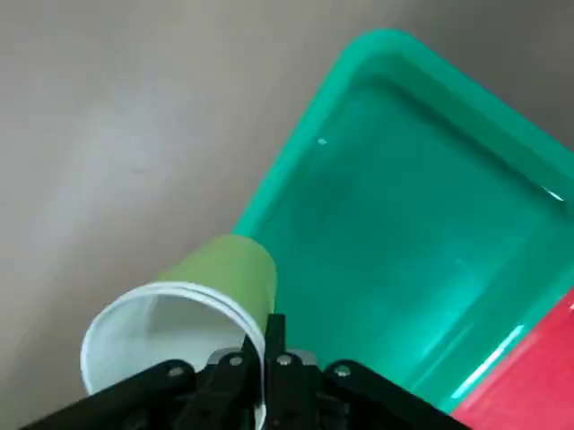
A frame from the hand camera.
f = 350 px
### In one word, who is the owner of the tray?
Unknown

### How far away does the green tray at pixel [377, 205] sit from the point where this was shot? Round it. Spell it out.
Twenty-eight centimetres.

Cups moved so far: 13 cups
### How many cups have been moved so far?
13 cups

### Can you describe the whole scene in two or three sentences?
A black gripper at the bottom of the view is at the rim of a yellow-green cup with a white inside. Beside it is a shiny green tray on a plain greyish-brown surface. Part of something red shows in the lower right corner.

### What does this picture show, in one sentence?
It shows a robot gripper at the rim of a cup, next to a green tray and a bit of something red.

